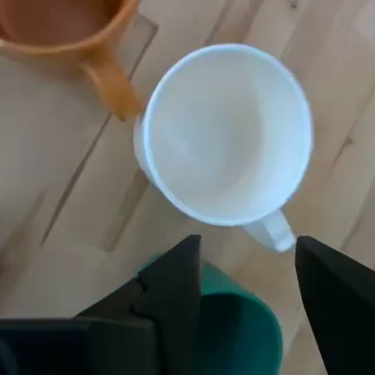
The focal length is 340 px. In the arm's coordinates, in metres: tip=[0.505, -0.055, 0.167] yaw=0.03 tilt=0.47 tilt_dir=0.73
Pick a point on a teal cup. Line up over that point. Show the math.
Teal cup: pixel (242, 319)
Where the gripper would land: (198, 225)
Gap right in the image ~ 0.037 m
Gap up in the image ~ -0.064 m
Image right, in the arm's axes = (cos(yaw), sin(yaw)) = (cos(0.03), sin(0.03)) = (1.000, 0.030)
Image up, in the arm's axes = (-sin(yaw), cos(yaw)) = (-0.030, 1.000)
Move = gap right * image right + gap up * image up = 0.037 * (1.000, 0.030) + (-0.064) * (-0.030, 1.000) = (0.039, -0.063) m
New position = tip + move = (0.505, -0.055) + (0.039, -0.063) = (0.544, -0.118) m
Length of the move = sqrt(0.039**2 + (-0.063)**2) = 0.074 m
Already lined up (within 0.02 m)? 0.074 >= 0.02, so no
